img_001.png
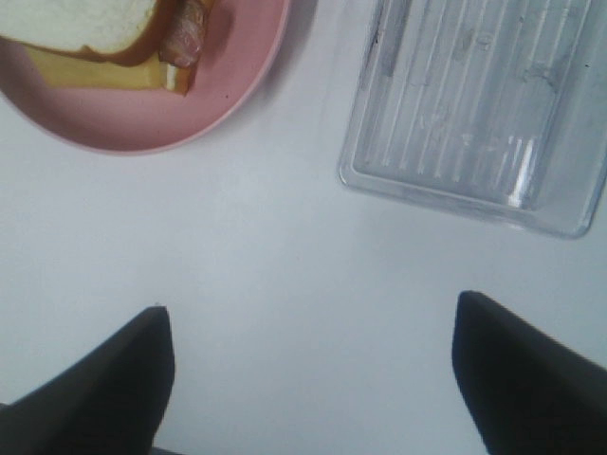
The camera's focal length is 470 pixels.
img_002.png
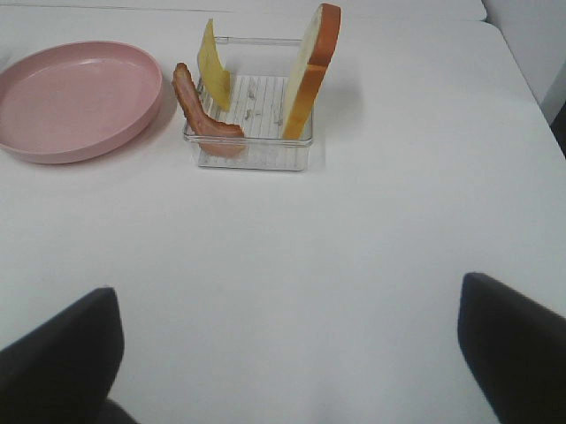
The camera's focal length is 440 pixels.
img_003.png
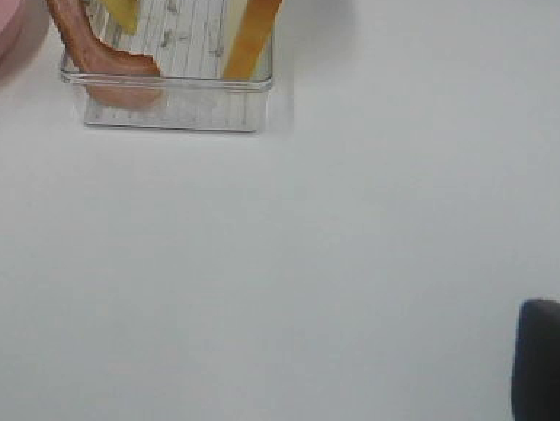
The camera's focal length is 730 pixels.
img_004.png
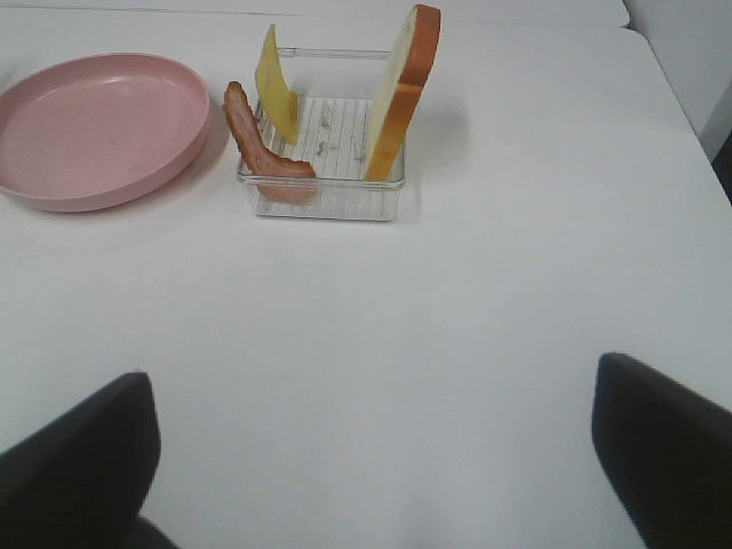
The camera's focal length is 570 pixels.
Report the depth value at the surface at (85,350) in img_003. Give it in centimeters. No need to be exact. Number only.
38

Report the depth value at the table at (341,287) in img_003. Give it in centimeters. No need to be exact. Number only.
41

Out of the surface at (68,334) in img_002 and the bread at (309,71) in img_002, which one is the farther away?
bread at (309,71) in img_002

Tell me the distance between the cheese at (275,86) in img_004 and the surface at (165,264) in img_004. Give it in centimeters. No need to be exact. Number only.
20

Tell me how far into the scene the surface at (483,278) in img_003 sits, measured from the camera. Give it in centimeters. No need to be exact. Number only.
42

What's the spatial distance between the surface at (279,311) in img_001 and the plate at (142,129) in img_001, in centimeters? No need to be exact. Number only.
15

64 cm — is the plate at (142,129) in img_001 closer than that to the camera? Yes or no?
Yes.

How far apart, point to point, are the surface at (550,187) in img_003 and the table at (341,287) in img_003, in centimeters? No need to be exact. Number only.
15

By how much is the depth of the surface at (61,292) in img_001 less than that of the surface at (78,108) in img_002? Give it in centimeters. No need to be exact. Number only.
19

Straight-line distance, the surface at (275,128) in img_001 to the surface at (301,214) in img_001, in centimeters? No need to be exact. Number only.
6

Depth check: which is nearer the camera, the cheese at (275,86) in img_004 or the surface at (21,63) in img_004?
cheese at (275,86) in img_004

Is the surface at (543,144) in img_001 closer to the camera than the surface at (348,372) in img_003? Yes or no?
Yes.

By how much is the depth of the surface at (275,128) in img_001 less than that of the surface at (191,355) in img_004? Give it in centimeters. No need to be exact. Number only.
9

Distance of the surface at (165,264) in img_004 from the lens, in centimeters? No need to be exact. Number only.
45

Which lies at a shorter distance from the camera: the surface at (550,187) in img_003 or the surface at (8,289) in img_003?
surface at (8,289) in img_003

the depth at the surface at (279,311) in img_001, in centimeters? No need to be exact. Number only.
32

